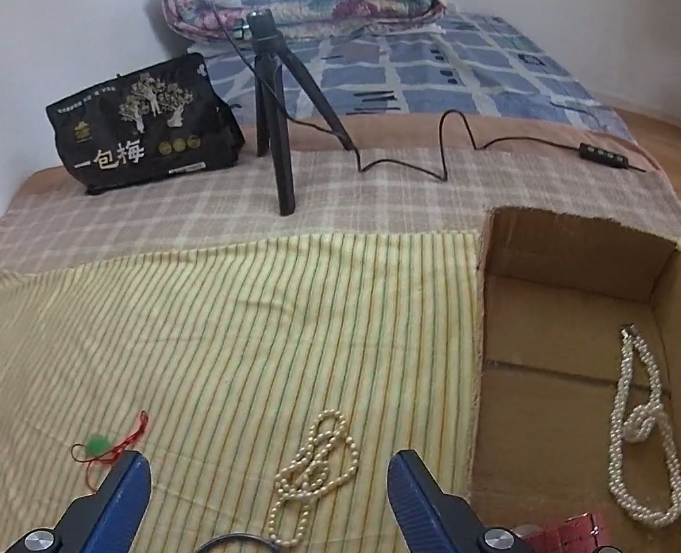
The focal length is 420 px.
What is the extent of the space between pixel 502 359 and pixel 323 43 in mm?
937

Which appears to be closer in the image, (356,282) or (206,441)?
(206,441)

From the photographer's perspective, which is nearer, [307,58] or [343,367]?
[343,367]

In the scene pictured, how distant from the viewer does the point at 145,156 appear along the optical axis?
45.8cm

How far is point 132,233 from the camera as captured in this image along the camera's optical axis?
40.6cm

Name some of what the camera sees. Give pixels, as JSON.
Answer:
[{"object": "pearl necklace", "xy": [313, 480]}]

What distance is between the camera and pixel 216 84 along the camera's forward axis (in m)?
0.79

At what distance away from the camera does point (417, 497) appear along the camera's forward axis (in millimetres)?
87

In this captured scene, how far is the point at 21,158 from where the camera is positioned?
1.791 feet

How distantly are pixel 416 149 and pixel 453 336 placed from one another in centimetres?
26.1

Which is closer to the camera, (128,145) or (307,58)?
(128,145)

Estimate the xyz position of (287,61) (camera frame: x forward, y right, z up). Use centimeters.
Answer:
(36.9, -4.2, 21.3)

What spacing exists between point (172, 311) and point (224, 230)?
10.2cm

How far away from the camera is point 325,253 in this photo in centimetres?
33.9

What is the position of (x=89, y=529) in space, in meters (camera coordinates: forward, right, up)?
(0.062, -0.050, -0.051)

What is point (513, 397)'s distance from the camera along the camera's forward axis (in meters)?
0.23

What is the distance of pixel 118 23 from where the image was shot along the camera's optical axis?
0.78 m

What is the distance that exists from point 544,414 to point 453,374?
6.5cm
